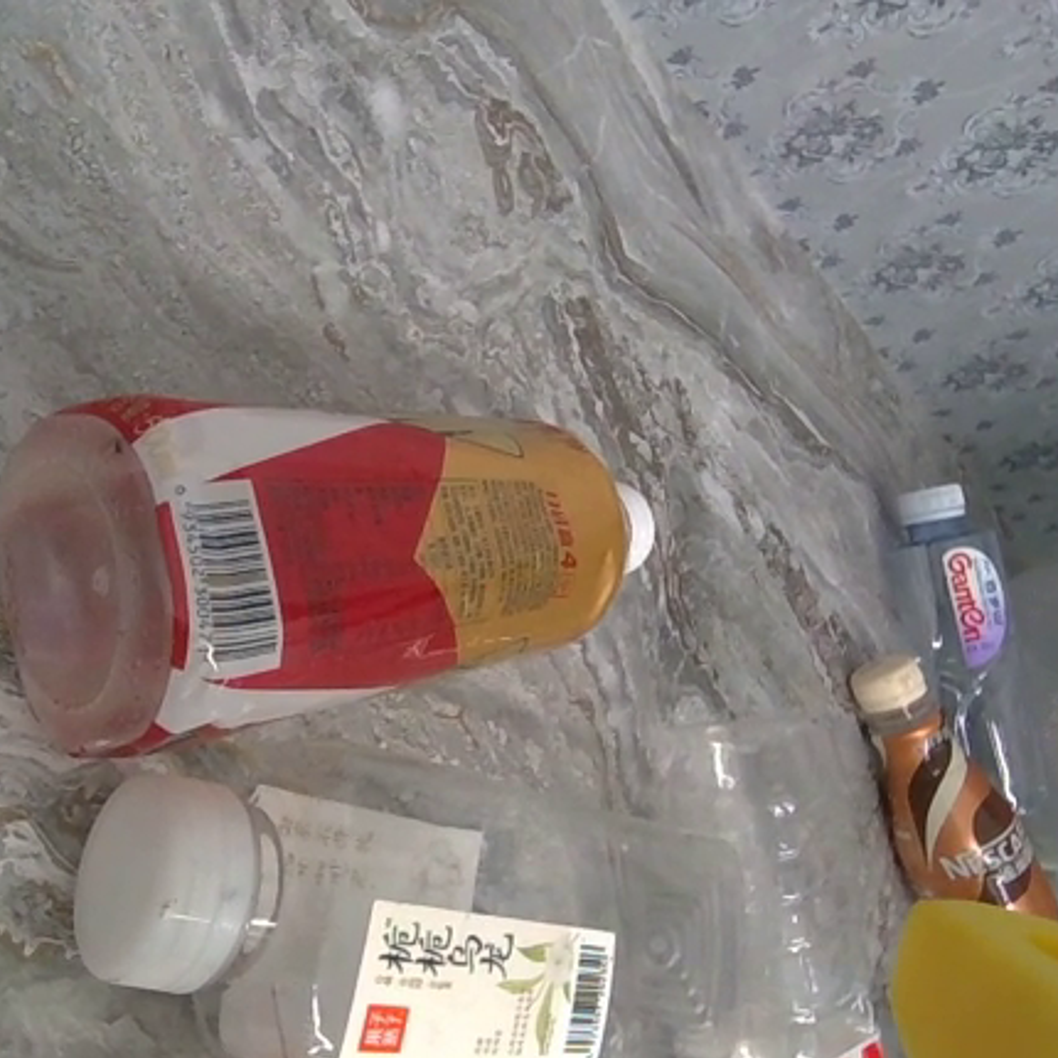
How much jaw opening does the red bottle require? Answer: about 5.6cm
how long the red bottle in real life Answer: about 14.6cm
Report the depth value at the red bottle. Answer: about 17.4cm
